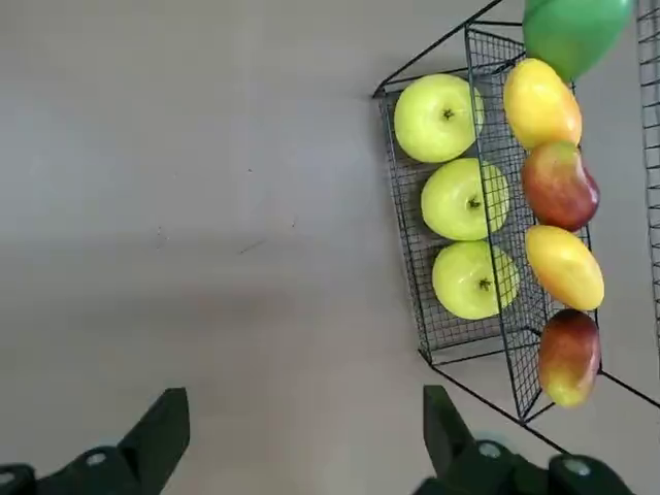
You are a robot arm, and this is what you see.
Is the gap between the fingertips and the apples @ (464, 199) smaller than 20 cm?
=> no
